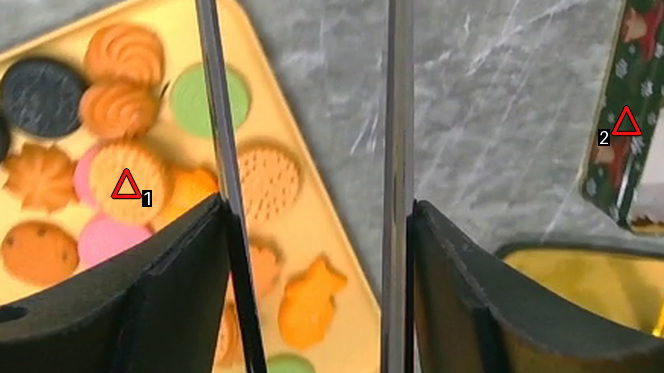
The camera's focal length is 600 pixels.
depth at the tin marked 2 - 367 mm
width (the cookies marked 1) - 44 mm
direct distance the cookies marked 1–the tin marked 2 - 300 mm
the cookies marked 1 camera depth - 325 mm
